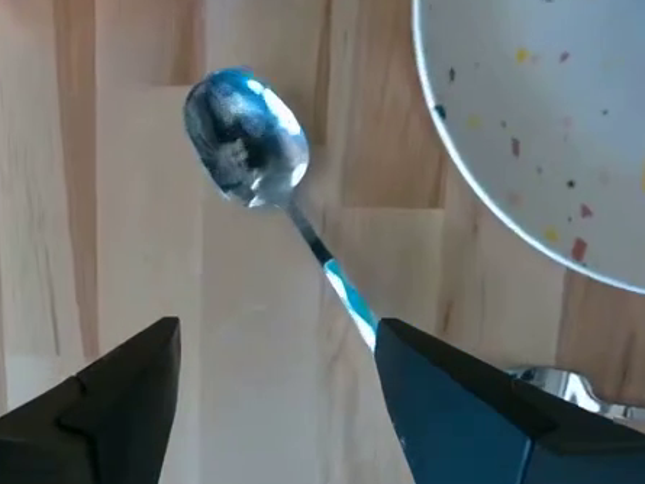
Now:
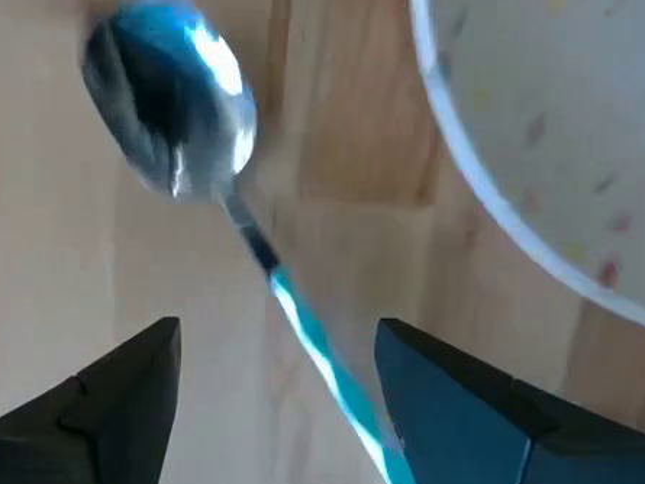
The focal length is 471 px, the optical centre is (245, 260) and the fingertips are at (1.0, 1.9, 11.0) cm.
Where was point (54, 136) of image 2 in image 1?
[159, 170]
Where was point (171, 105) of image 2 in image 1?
[247, 142]
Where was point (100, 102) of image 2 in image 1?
[197, 142]
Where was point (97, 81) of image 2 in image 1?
[194, 128]
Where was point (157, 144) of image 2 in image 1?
[235, 170]
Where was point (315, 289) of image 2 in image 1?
[360, 275]
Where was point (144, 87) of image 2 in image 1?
[226, 131]
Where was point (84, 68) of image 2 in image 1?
[185, 121]
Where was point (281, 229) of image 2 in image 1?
[330, 229]
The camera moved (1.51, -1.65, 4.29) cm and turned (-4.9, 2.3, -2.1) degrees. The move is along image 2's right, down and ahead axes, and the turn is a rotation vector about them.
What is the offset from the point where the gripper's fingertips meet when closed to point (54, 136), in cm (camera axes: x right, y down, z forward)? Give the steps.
Match in image 1: (159, 170)
Lens distortion: small
Corrected for the turn = (159, 170) rotated by (4.9, -2.3, 2.1) degrees = (142, 123)
Shift in x = 142 − 54 = 88 px
Pixels from centre = 142 − 245 = -103 px
Depth = (focal length × move right − pixels from centre × move ahead) / shift = (471 × 1.51 − (-103) × 4.29) / 88 = (711.21 − (-441.87)) / 88 = 1153.08 / 88 = 13.1 cm
Right of the camera = (x − centre x) × depth / focal length = (54 − 245) × 13.1 / 471 = -5.3 cm
Down from the camera = (y − centre y) × depth / focal length = (136 − 260) × 13.1 / 471 = -3.4 cm
Offset = (right, down, depth) − fingertips = (-5.3, -3.4, 13.1) − (1.0, 1.9, 11.0) = (-6.3, -5.3, 2.1) cm
Is that point where the fingertips would close? no
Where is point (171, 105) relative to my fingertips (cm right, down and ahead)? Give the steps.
Match in image 1: (247, 142)
Lens distortion: small
Corrected for the turn = (247, 142) rotated by (4.9, -2.3, 2.1) degrees = (233, 98)
Shift in x = 233 − 171 = 62 px
Pixels from centre = 233 − 245 = -12 px
Depth = (focal length × move right − pixels from centre × move ahead) / shift = (471 × 1.51 − (-12) × 4.29) / 62 = (711.21 − (-51.48)) / 62 = 762.69 / 62 = 12.3 cm
Right of the camera = (x − centre x) × depth / focal length = (171 − 245) × 12.3 / 471 = -1.9 cm
Down from the camera = (y − centre y) × depth / focal length = (105 − 260) × 12.3 / 471 = -4.0 cm
Offset = (right, down, depth) − fingertips = (-1.9, -4.0, 12.3) − (1.0, 1.9, 11.0) = (-2.9, -5.9, 1.3) cm
Is that point where the fingertips would close? no
